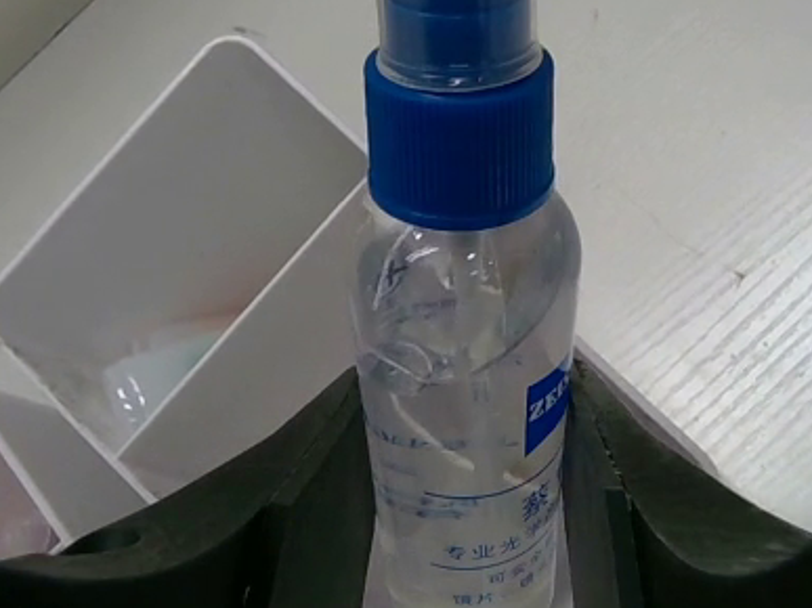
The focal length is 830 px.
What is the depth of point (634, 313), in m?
0.276
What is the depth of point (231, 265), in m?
0.232
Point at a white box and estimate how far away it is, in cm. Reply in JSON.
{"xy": [219, 210], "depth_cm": 22.1}
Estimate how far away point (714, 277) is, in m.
0.270
